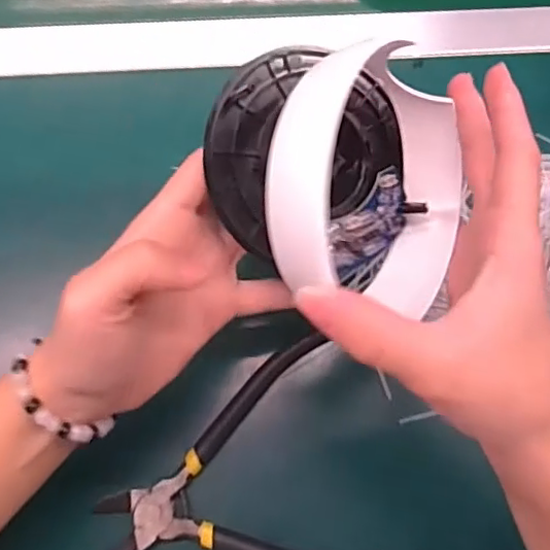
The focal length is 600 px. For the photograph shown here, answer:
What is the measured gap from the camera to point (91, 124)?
383 mm

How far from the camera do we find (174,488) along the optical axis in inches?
12.89

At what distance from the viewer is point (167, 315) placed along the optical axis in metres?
0.263

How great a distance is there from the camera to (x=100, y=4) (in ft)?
1.375

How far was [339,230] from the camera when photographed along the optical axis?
0.883 ft

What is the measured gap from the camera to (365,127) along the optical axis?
278mm

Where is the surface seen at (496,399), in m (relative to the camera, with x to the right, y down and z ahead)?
(0.069, 0.034, 0.197)

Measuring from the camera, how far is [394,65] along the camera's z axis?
0.407 m

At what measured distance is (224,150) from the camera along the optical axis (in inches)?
9.92

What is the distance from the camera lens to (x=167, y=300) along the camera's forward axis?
0.260 m
